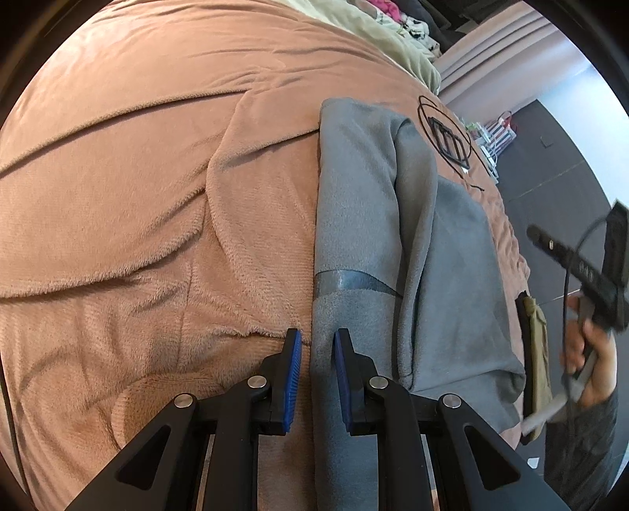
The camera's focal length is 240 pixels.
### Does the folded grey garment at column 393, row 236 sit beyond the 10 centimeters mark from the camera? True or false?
true

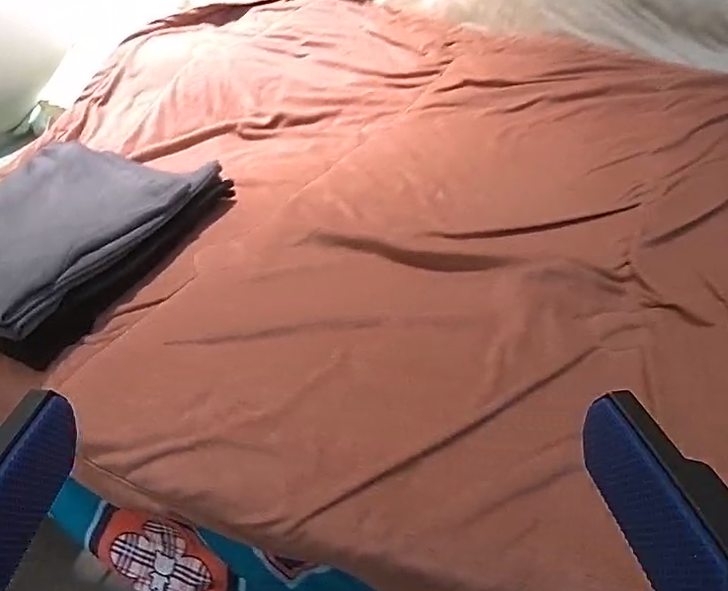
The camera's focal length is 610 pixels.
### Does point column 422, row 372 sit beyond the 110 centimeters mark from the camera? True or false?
false

